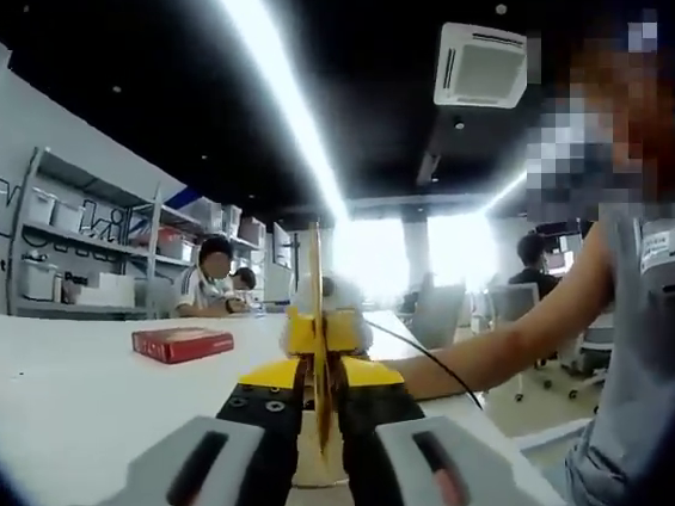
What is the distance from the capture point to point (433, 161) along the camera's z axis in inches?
135.11

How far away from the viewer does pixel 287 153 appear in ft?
10.638

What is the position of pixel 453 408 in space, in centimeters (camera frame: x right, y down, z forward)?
(14.9, 20.1, 25.4)

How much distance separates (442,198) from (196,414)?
15.912 ft

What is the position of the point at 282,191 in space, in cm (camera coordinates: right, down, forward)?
(-99.2, -110.8, 439.3)

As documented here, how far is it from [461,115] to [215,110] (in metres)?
2.798

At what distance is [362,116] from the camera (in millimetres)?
2580

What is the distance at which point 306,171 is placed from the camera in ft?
12.296

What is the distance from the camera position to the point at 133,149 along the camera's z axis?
96.54 inches

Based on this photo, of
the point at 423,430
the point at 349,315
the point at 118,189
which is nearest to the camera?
the point at 423,430

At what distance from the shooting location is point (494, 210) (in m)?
4.539

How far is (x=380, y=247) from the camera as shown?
494.9 cm

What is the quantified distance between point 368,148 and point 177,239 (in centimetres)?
284.0

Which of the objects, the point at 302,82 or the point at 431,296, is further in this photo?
the point at 302,82

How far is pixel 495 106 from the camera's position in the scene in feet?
6.146

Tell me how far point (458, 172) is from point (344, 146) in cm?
197.1

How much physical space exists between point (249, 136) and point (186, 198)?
1596 millimetres

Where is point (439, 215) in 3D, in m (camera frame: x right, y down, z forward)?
(2.120, -0.770, 4.928)

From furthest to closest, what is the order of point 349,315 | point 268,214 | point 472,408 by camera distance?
point 268,214 > point 472,408 > point 349,315

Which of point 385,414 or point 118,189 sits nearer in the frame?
point 385,414

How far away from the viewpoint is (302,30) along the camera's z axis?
1386 millimetres

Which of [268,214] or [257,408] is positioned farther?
[268,214]

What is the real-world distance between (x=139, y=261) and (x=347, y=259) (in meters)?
3.671
